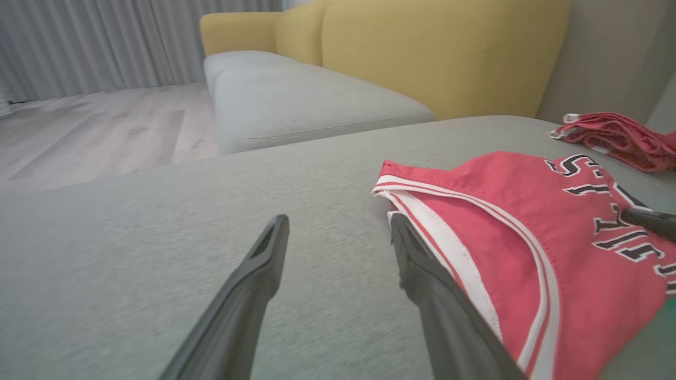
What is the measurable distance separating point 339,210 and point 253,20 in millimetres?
2696

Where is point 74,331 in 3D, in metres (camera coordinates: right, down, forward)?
(-0.151, 0.074, 0.139)

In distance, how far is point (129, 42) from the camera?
2568 millimetres

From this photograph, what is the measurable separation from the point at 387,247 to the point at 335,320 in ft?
0.219

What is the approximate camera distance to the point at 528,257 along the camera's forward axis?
6.31 inches

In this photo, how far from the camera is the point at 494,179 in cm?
20.6

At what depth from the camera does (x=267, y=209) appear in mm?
229

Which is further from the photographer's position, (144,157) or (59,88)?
(59,88)

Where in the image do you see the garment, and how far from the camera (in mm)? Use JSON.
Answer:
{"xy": [501, 211], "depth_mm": 180}

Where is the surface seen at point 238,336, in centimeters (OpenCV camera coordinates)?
(-2.4, 3.2, 6.1)

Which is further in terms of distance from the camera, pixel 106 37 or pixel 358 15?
pixel 106 37

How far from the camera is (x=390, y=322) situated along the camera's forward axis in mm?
147

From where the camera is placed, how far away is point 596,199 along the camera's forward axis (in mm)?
196

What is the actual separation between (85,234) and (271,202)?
15.5cm

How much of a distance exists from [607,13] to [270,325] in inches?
38.31

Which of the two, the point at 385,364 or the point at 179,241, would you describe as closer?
the point at 385,364

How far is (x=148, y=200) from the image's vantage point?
24.9cm

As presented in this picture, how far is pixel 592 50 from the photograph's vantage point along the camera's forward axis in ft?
2.043
